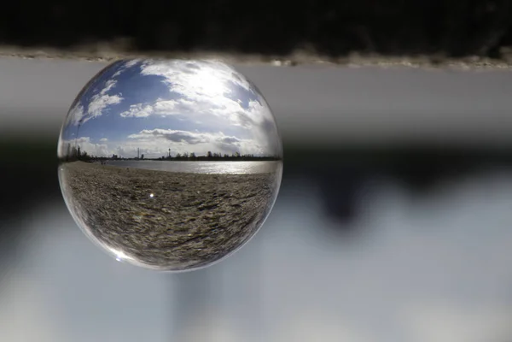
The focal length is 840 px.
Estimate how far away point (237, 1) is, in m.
0.239
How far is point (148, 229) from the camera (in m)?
0.302
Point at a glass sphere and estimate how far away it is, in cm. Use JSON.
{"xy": [169, 162], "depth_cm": 28.9}
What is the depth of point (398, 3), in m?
0.241
